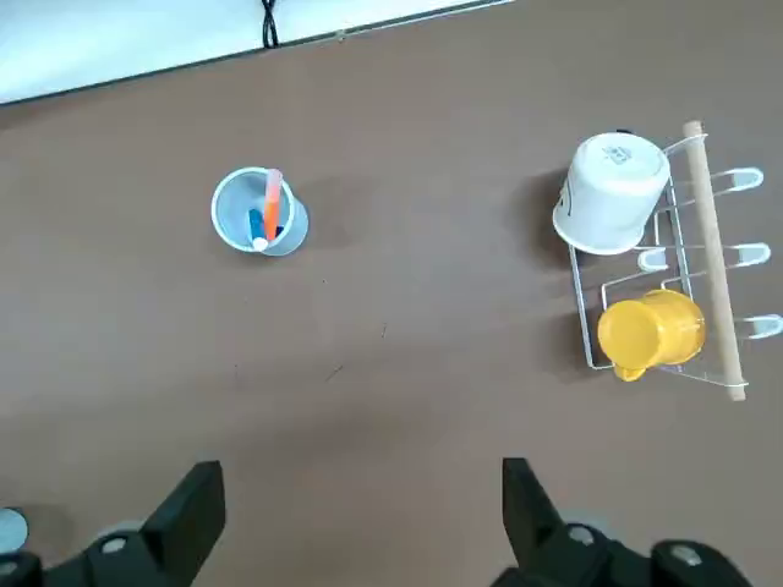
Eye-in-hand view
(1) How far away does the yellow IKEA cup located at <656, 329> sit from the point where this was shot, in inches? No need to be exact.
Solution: 17 inches.
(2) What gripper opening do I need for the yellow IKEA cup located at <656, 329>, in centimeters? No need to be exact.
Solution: 6 centimeters.
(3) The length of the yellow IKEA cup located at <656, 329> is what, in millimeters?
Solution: 95 millimeters.
